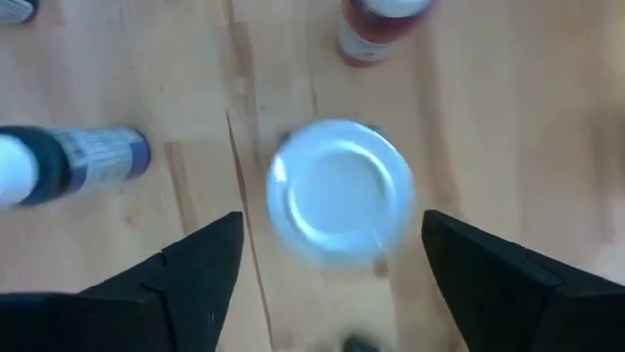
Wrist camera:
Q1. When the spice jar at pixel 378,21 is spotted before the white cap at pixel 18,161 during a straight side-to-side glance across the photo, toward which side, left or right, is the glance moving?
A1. left

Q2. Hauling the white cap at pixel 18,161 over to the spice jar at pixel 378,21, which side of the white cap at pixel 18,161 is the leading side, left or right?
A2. right

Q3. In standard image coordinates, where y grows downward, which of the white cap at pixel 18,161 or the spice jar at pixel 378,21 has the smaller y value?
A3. the spice jar

